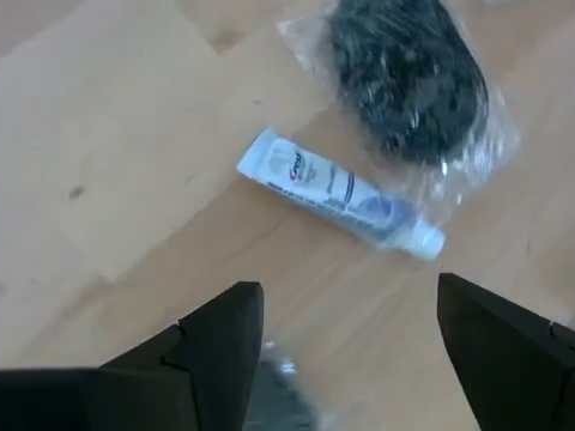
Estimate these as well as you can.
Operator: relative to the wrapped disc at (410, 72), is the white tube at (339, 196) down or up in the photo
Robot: down
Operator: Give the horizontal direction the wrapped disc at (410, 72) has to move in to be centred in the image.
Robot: left
